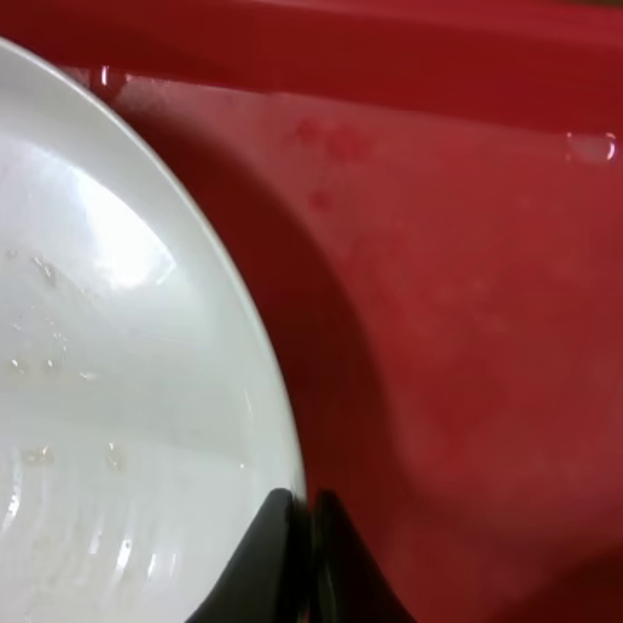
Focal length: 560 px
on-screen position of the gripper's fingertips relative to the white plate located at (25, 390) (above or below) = below
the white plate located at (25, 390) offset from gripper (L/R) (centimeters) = left by 5.8
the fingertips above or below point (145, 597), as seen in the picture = above
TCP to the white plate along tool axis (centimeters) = 2.8
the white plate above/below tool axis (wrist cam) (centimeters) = up by 0.7
